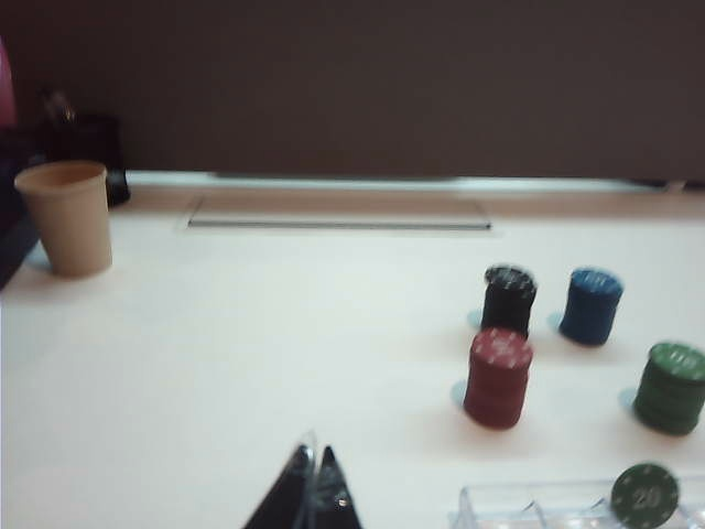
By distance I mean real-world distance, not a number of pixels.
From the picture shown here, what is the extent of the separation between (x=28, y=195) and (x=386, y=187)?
17.52 inches

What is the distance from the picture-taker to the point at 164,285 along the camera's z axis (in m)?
0.478

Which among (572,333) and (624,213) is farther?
(624,213)

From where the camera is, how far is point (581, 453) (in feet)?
1.059

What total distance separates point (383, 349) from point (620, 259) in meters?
0.321

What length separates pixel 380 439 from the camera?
0.326 m

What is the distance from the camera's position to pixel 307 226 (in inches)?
23.95

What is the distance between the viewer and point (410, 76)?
64.6cm

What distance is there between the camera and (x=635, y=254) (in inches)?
22.69

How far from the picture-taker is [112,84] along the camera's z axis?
630mm

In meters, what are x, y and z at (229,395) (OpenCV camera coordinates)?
(-0.093, 0.091, 0.354)

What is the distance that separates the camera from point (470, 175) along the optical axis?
2.357 ft

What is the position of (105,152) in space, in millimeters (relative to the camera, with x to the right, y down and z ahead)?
(-315, -139, 618)

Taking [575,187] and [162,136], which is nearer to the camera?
[162,136]

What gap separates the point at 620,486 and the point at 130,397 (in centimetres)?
31.1

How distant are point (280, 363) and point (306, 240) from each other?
8.46 inches

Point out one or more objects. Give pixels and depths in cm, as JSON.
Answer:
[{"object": "box", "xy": [529, 510], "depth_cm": 28.5}, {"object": "paper cup", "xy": [69, 216], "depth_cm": 45.4}, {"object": "chip", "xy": [644, 497], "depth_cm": 27.1}]

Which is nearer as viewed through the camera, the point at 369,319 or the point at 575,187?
the point at 369,319
